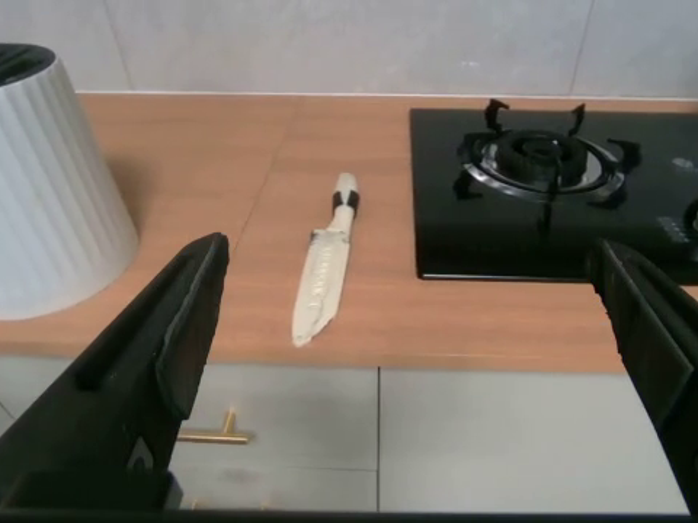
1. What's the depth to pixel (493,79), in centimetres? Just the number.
85.6
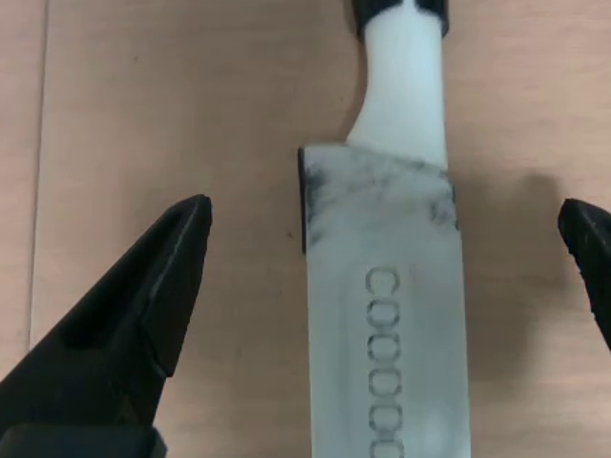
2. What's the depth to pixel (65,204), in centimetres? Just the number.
16.8
